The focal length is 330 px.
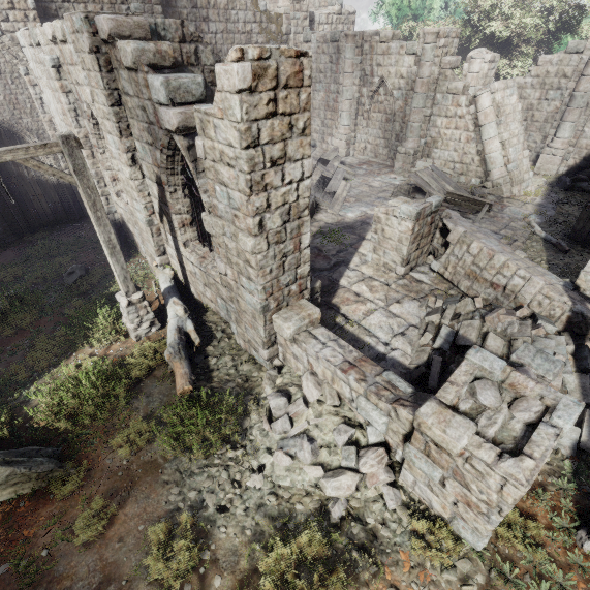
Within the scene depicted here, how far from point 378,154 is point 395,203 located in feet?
38.7

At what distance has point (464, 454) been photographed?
384cm

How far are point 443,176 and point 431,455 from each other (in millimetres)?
13772

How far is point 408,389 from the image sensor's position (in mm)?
5543

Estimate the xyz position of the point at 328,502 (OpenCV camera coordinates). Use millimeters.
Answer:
(518, 3237, 5016)

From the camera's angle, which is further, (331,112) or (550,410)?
(331,112)

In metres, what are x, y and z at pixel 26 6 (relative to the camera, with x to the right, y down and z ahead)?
(-10.18, -10.91, 13.17)

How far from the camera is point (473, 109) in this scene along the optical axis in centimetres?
1496

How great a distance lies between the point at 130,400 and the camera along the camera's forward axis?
23.1 ft

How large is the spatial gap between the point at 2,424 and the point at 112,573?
13.6 feet

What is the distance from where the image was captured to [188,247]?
9328 millimetres

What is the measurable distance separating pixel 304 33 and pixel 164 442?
23211 millimetres

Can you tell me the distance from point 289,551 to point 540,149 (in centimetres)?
2193

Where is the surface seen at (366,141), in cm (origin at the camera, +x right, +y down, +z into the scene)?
(432, -922, 2016)

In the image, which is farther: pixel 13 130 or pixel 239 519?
pixel 13 130

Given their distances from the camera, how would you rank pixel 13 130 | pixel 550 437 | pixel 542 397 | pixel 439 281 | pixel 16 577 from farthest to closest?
1. pixel 13 130
2. pixel 439 281
3. pixel 16 577
4. pixel 542 397
5. pixel 550 437

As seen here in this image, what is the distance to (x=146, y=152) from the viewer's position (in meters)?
8.30

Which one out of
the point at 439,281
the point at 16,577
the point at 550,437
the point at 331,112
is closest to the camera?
the point at 550,437

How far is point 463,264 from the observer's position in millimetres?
8923

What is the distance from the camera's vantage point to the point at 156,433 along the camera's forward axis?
629 cm

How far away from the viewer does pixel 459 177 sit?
16591mm

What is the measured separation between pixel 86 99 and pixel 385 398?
461 inches

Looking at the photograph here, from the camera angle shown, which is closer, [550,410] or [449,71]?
[550,410]
